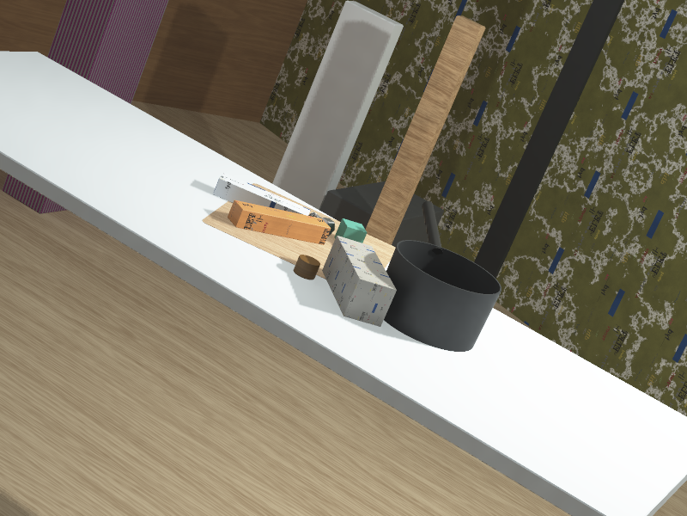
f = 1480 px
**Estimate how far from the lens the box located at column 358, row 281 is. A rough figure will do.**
about 2.5 m

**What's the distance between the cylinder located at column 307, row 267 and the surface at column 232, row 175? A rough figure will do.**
about 0.5 m

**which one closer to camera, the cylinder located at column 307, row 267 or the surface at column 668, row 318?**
the cylinder located at column 307, row 267

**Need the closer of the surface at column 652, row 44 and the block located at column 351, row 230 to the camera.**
the block located at column 351, row 230

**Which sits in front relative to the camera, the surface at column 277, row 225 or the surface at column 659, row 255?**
the surface at column 277, row 225

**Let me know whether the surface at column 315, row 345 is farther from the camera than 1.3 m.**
yes

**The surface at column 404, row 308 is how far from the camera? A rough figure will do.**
about 2.5 m

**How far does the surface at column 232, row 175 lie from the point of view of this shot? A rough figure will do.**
about 3.0 m

